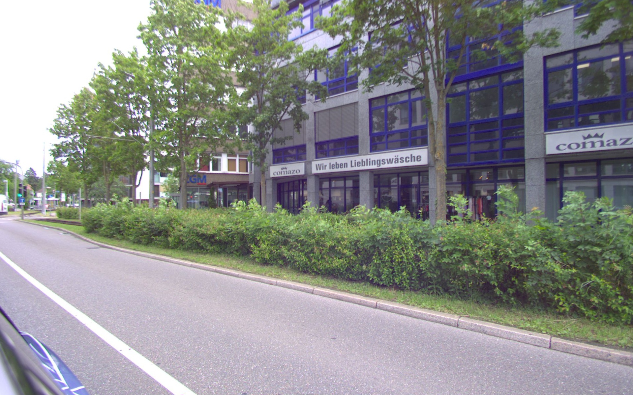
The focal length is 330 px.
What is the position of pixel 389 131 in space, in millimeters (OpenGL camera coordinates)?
(3892, 3155, -16384)

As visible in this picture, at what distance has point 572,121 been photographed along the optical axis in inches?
460

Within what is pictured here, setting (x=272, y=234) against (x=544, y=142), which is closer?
(x=272, y=234)

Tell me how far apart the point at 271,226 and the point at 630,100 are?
1232 cm

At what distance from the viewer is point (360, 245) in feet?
19.3

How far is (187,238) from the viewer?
941 centimetres

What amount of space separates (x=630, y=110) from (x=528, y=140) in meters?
2.90

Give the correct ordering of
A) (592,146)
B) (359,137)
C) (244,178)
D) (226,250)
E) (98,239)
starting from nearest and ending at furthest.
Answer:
(226,250)
(592,146)
(98,239)
(359,137)
(244,178)

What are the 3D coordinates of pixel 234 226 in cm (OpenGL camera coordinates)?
(-196, -76, -837)

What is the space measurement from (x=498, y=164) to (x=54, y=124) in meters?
40.4

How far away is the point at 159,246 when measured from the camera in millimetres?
10646

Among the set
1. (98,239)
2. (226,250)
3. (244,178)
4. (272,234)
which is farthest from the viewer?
(244,178)

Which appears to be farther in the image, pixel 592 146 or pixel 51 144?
pixel 51 144

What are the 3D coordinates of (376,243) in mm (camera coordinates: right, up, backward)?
(1089, -774, -5506)

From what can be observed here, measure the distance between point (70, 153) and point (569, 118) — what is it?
41.1 m

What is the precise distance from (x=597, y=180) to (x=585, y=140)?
338cm

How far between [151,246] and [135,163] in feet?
62.1

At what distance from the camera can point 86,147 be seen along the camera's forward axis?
105 feet

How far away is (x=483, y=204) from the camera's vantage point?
15520 mm

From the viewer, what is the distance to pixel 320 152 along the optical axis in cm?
1944

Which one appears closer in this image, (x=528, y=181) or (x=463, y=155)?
(x=528, y=181)

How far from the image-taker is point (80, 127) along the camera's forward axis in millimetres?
31967

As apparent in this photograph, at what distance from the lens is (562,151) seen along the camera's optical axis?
459 inches
